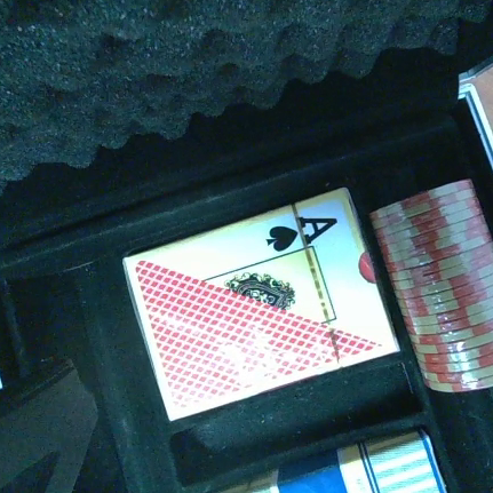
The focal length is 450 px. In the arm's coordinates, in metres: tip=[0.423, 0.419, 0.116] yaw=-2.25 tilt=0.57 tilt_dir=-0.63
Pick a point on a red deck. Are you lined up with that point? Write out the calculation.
Red deck: at (257, 305)
Spot straight below the gripper: (305, 339)
Gap right in the picture ~ -0.017 m
Gap up in the picture ~ 0.012 m
Picture right, in the arm's axes = (cos(yaw), sin(yaw)) = (cos(-2.25), sin(-2.25)) = (-0.628, -0.778)
Picture up, in the arm's axes = (-sin(yaw), cos(yaw)) = (0.778, -0.628)
Move = gap right * picture right + gap up * picture up = -0.017 * (-0.628, -0.778) + 0.012 * (0.778, -0.628) = (0.020, 0.006) m
Target = tip + move = (0.423, 0.419) + (0.020, 0.006) = (0.443, 0.425) m
Distance to move = sqrt(0.020**2 + 0.006**2) = 0.021 m
Lined up (within 0.02 m)? 0.021 >= 0.02, so no
